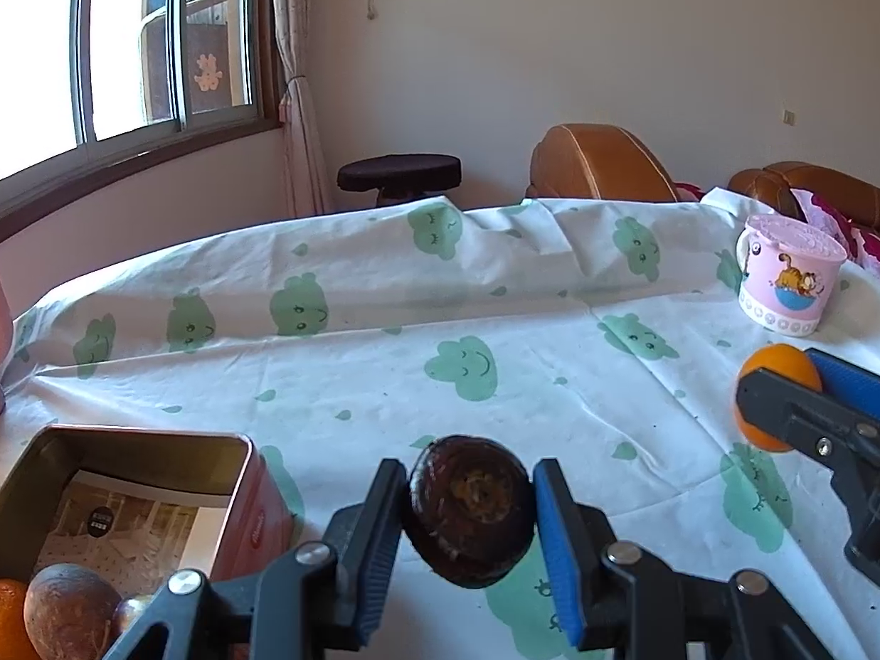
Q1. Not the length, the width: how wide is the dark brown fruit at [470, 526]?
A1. That'd be about 37 millimeters.

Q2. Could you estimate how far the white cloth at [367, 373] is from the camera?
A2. I'd estimate 264 millimeters.

